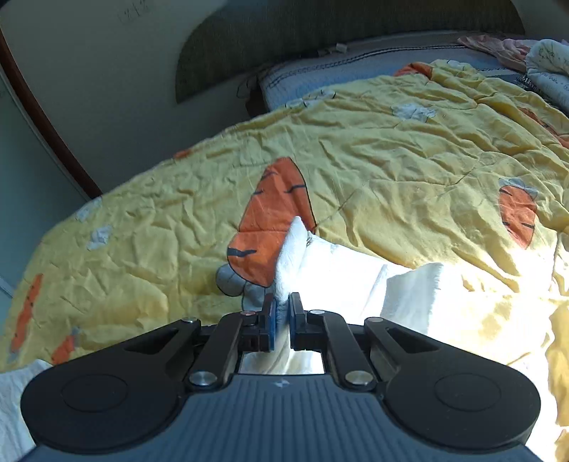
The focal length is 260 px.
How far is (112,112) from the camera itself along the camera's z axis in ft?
3.42

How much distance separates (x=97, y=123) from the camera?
3.482 feet

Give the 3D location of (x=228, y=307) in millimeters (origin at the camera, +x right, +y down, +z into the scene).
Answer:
(-48, 62, 231)

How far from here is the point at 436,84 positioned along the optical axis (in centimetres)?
37.7

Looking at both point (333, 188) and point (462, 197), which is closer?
point (462, 197)

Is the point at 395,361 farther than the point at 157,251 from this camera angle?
No

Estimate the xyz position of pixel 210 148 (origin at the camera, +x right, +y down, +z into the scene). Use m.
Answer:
(-0.138, -0.174, 0.483)

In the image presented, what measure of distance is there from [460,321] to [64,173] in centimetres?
176.6

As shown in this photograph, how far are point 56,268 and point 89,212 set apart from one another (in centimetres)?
17.4

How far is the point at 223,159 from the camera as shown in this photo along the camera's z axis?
0.43m

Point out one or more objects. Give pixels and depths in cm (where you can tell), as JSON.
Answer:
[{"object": "quilt", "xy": [391, 171], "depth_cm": 27.4}, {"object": "towel", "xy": [295, 249]}]

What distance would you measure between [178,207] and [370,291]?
1.016 feet

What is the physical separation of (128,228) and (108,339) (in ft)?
0.67

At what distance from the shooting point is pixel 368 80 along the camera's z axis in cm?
46.9

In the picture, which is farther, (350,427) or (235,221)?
(235,221)

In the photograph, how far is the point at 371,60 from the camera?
686 mm

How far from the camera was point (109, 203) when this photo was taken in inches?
20.20

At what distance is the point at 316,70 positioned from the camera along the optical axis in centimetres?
74.0
